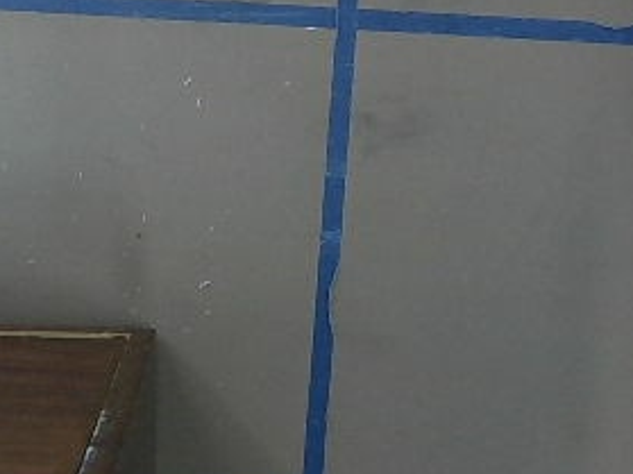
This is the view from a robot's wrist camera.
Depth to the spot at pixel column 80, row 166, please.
The camera is 49.5 cm from the spot at pixel column 80, row 166.
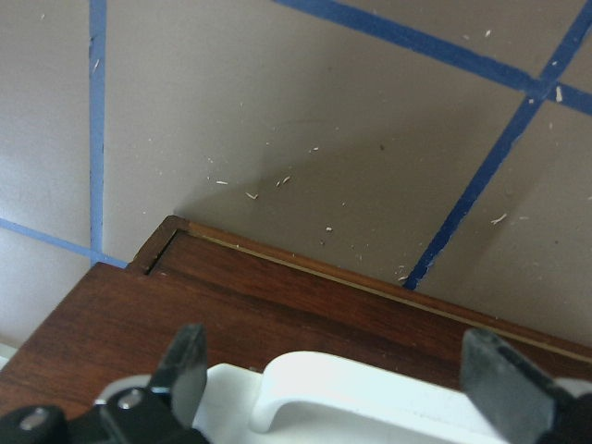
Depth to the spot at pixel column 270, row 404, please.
The camera is 14.9 cm from the spot at pixel column 270, row 404.
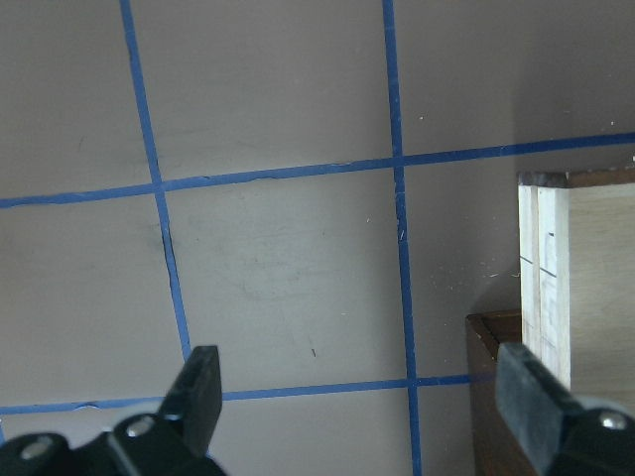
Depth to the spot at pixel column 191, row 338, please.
The camera is 49.8 cm from the spot at pixel column 191, row 338.
